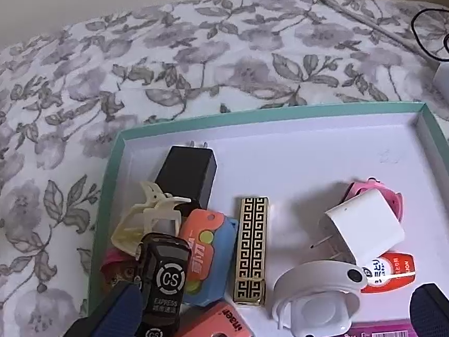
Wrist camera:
If a finger tracing straight across the picture must touch the white plug before the black toy car, does it start from the left or right?
1) left
2) right
2

If the gold patterned bar and the black toy car got mixed up and traded places, where would the gold patterned bar sit relative to the black toy car afterward, left or right?
1) right
2) left
2

Suppose the wrist-camera picture is spun 180 degrees. Of the white plug or the black charger, which ends up closer to the image's bottom?
1) the white plug
2) the black charger
2

Measuring distance in pixels from the image's bottom edge, which of the black charger or the black toy car is farther?
1) the black charger
2) the black toy car
1

